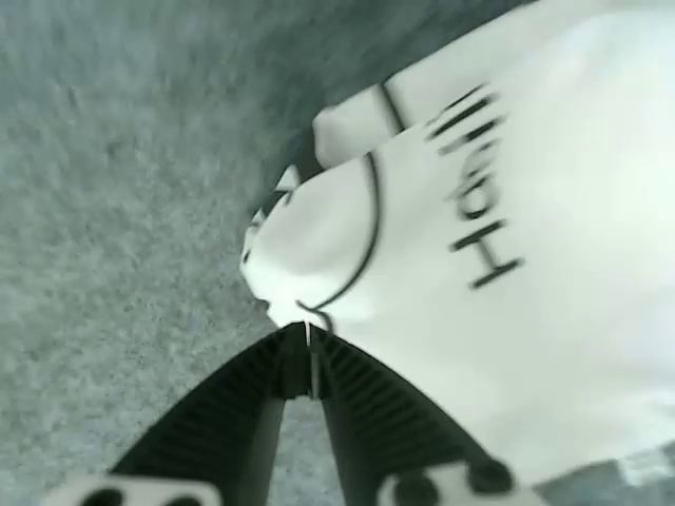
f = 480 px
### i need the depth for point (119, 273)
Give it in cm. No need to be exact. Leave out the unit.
17

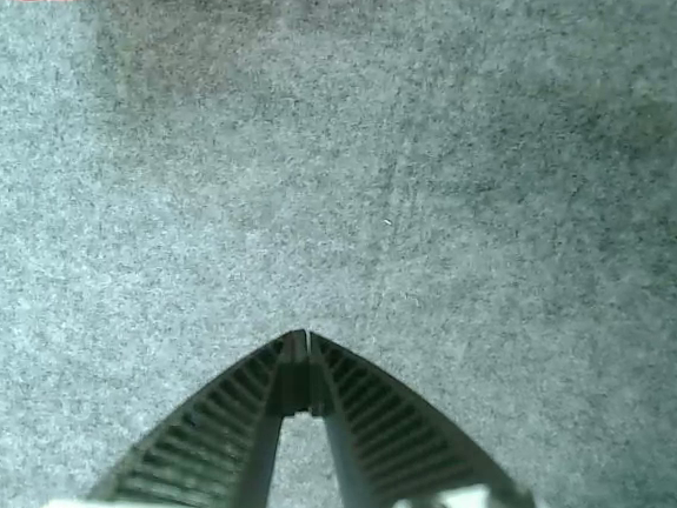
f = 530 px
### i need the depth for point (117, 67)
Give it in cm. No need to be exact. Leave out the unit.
26

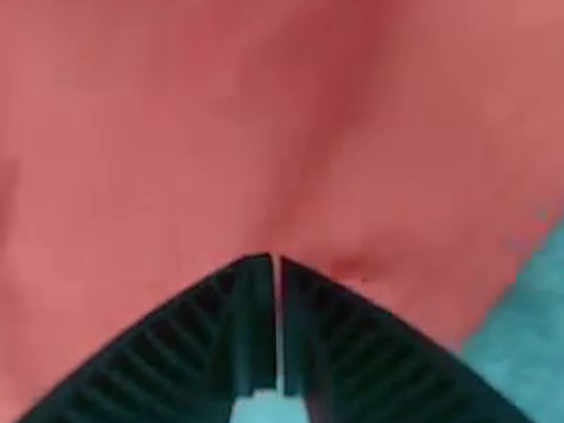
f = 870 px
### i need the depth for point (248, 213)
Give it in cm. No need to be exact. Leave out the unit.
20

